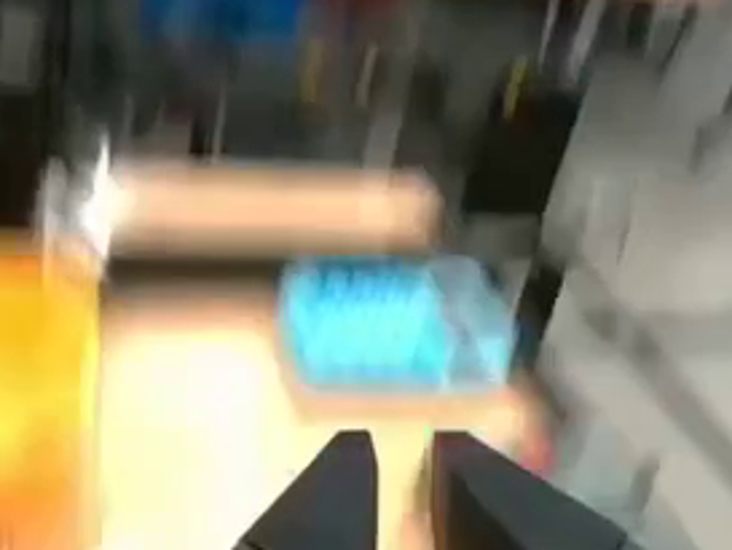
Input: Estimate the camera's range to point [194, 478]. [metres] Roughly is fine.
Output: about 0.49 metres
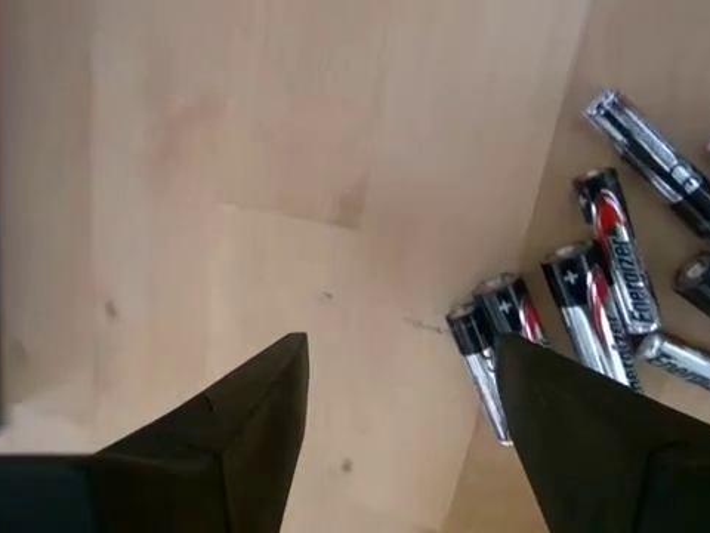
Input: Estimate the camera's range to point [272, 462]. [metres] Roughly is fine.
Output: about 0.08 metres
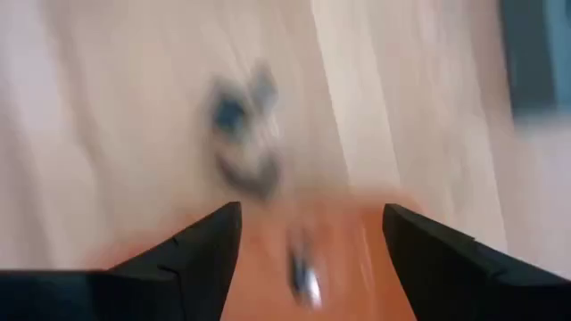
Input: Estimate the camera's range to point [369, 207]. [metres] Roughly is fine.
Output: about 0.25 metres
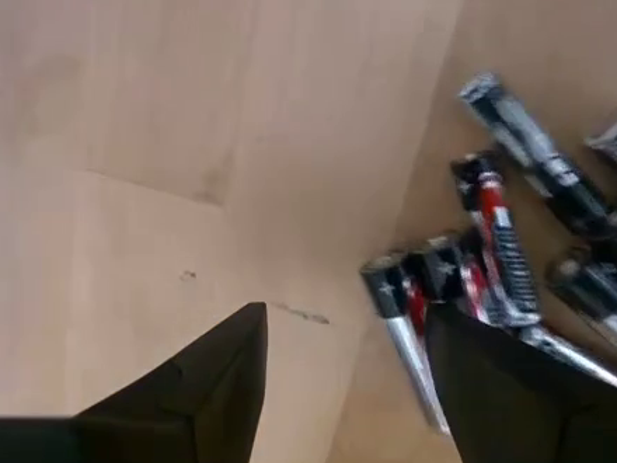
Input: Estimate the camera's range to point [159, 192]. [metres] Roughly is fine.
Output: about 0.13 metres
